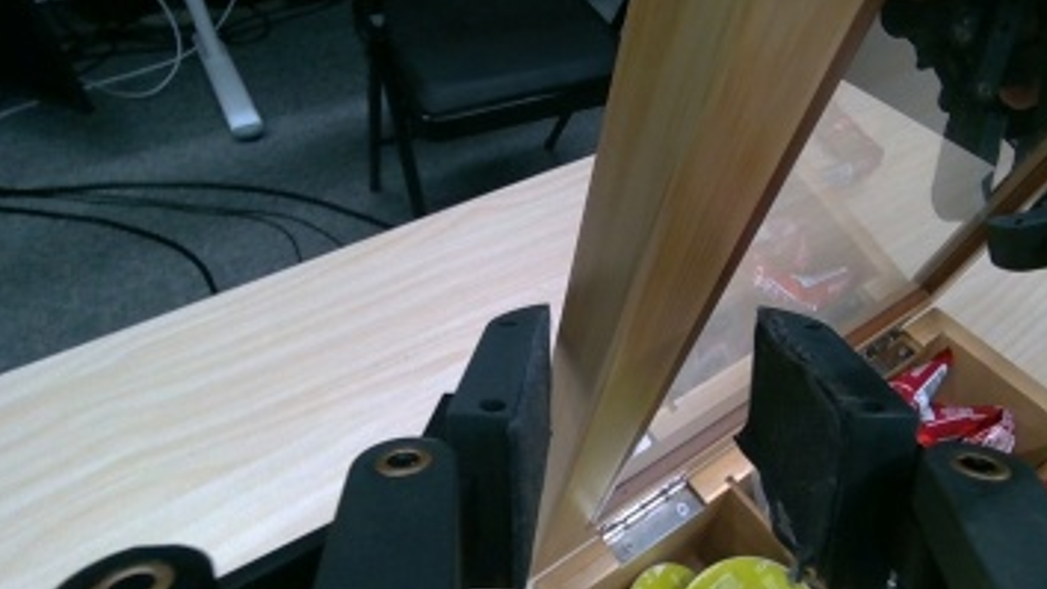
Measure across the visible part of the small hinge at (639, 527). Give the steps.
True size ≈ 3.6 cm
Edge pixels: (610, 549), (689, 492)
Size in pixels = √((689 - 610)² + (549 - 492)²) = 97 px
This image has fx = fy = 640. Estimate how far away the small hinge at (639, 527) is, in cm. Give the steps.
Depth = focal length × true size / size in pixels = 640 × 3.6 / 97 = 23.8 cm
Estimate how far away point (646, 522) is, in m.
0.225
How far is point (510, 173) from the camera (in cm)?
144.8
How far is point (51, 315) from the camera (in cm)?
111.8
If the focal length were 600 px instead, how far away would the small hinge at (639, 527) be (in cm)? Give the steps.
Depth = focal length × true size / size in pixels = 600 × 3.6 / 97 = 22.3 cm
